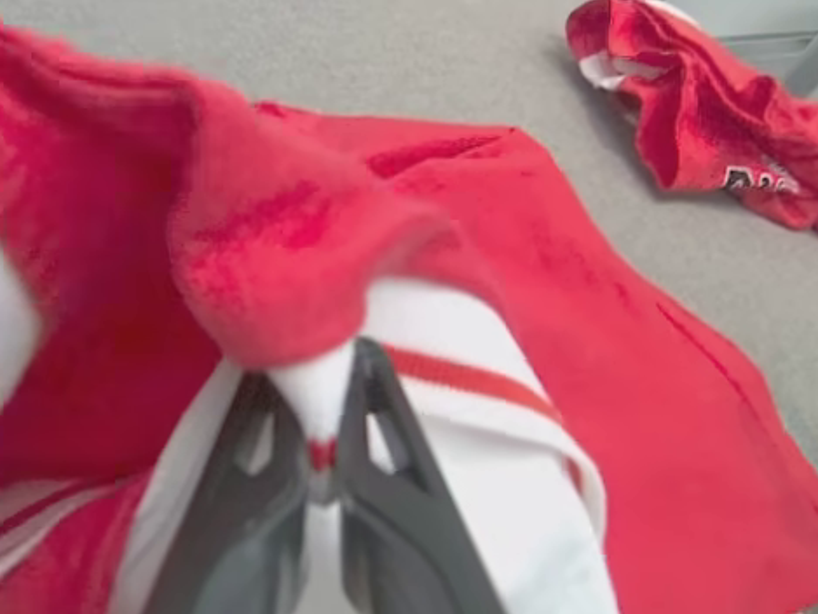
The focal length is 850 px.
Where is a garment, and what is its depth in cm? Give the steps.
Position in the image: (729, 136)
Opposite edges: (685, 189), (758, 70)
Size in the image = sqrt((758 - 685)^2 + (189 - 70)^2) = 140 px
Real size ≈ 6.9 cm
Depth = focal length * real size / size in the image = 850 * 6.9 / 140 = 41.9 cm
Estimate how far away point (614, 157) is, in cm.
44.6
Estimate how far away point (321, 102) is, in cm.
37.2
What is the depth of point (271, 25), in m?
0.407
